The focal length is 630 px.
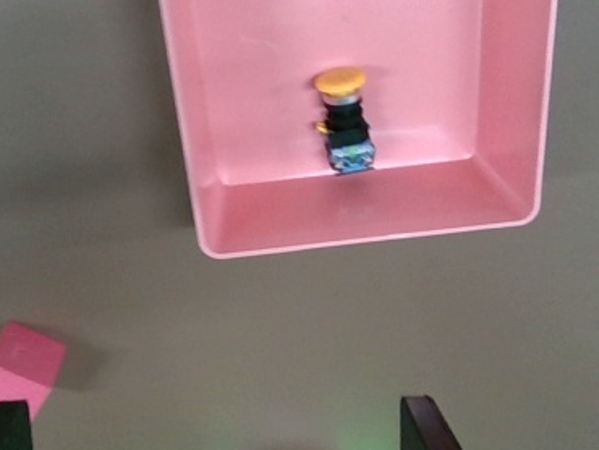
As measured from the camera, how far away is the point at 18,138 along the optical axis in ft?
1.600

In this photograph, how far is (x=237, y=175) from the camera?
0.524 meters

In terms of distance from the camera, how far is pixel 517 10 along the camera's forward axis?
426mm

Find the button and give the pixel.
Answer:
[344, 120]

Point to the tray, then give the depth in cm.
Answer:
(224, 31), 46.4 cm

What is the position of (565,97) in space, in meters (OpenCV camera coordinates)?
(0.216, -0.104, 0.517)

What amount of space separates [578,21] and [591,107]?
0.244 ft

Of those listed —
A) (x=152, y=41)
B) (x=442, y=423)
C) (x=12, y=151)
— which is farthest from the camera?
(x=12, y=151)

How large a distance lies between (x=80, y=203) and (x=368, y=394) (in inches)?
13.58

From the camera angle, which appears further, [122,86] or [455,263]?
[455,263]

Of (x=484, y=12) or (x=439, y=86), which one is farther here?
(x=439, y=86)

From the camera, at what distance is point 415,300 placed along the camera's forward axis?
0.603 meters

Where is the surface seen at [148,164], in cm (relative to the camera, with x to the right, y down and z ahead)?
(-12.6, -5.0, 51.0)

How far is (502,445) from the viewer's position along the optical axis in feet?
2.330

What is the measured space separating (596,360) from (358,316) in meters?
0.254

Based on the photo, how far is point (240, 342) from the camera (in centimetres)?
60.8

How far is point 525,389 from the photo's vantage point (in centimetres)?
67.1

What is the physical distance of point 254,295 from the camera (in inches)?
22.98

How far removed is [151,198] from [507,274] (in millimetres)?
333
